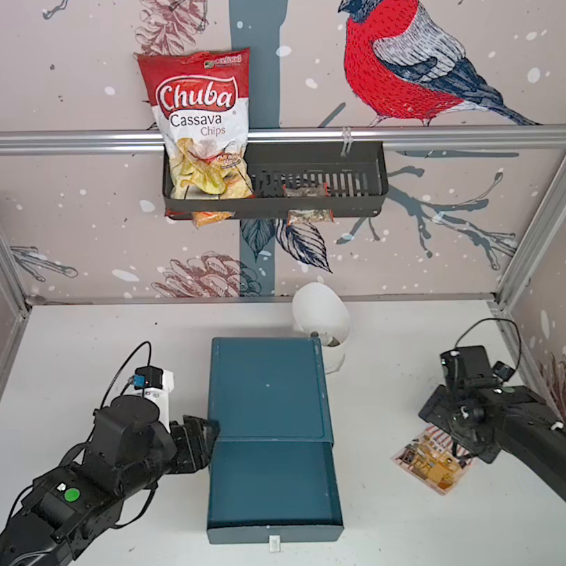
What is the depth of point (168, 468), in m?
0.648
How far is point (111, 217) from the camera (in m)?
1.111
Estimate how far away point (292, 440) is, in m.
0.734
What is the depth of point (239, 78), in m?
0.824
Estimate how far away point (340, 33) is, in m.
0.845
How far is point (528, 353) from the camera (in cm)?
117.9
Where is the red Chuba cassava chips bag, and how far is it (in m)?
(200, 101), 0.824 m
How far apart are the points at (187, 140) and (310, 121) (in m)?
0.261
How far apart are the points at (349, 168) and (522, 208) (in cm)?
44.6
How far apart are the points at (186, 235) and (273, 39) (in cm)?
43.8
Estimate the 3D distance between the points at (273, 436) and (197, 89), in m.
0.565
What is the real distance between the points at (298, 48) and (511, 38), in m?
0.354
